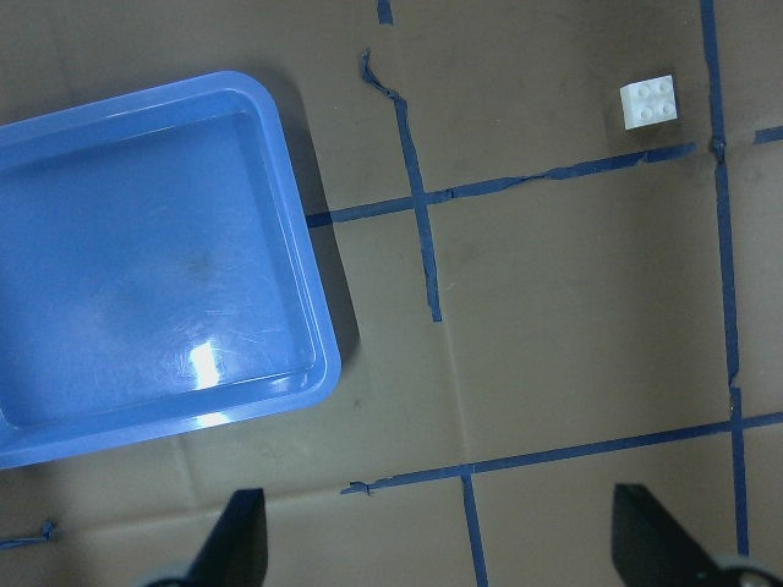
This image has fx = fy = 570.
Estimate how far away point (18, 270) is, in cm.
47.1
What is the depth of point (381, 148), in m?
0.446
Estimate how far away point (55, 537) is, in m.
0.523
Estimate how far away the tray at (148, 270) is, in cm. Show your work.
True size ≈ 26.6 cm
Edges: (104, 101), (174, 433)
Size in pixels = √((174 − 104)² + (433 − 101)²) = 339 px
Depth = focal length × true size / size in pixels = 570 × 26.6 / 339 = 44.7 cm
